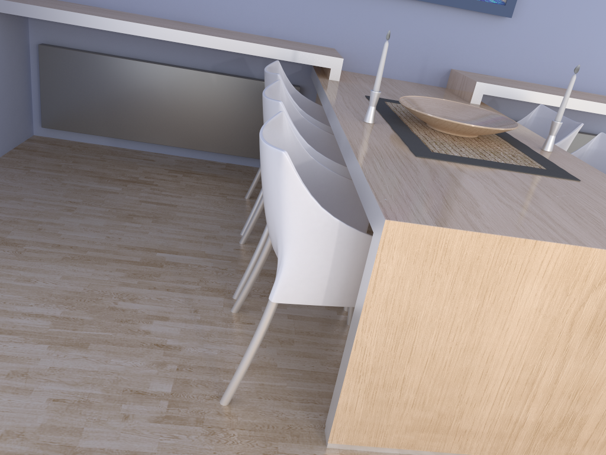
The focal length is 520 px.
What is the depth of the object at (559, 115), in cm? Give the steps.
Endpoints: (579, 66), (546, 151)
Physical size ≈ 36.7 cm
Apparent size = √((579 − 546)² + (151 − 66)²) = 91 px
Depth = focal length × physical size / apparent size = 520 × 36.7 / 91 = 209.7 cm
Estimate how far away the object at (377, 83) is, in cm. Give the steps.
Endpoints: (389, 30), (368, 123)
Physical size ≈ 36.5 cm
Apparent size = √((389 − 368)² + (123 − 30)²) = 95 px
Depth = focal length × physical size / apparent size = 520 × 36.5 / 95 = 199.8 cm
